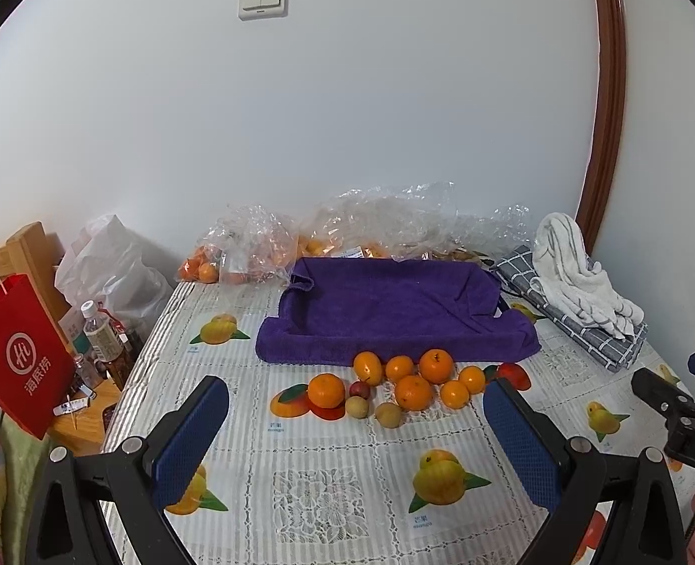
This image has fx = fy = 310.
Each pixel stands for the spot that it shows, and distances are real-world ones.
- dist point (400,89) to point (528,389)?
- About 546 millimetres
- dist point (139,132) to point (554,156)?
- About 931 millimetres
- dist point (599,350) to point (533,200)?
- About 413 millimetres
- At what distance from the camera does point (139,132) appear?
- About 477 millimetres
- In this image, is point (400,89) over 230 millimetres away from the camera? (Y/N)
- Y
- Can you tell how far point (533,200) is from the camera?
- About 626 millimetres
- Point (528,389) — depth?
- About 329 millimetres
